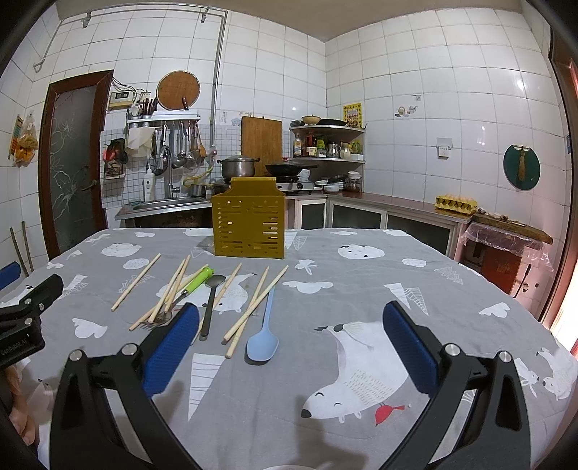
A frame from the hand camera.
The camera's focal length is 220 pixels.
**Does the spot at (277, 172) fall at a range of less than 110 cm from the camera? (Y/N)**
N.

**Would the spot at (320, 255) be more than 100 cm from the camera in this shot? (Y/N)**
N.

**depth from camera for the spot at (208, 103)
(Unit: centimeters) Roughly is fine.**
154 cm.

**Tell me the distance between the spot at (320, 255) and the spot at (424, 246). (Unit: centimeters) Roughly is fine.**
32 cm.

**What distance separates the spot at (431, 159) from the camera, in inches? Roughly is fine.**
59 in.

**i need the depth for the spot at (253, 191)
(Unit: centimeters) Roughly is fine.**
50 cm.

